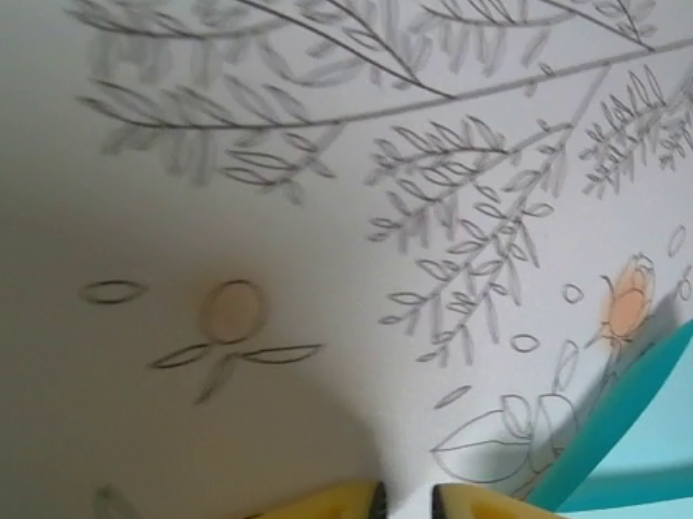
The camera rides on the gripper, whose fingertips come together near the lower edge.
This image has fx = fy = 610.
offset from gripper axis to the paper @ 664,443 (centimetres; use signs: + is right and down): +6.1, +2.4
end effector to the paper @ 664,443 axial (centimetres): 4.3
